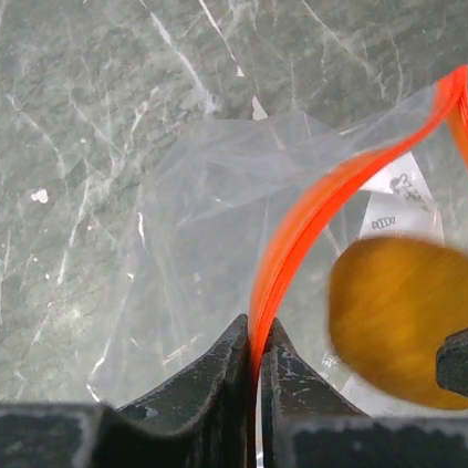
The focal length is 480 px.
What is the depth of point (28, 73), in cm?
37.5
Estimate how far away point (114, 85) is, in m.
0.372
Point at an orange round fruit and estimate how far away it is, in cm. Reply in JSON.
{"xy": [413, 292], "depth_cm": 13.6}
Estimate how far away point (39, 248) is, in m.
0.351
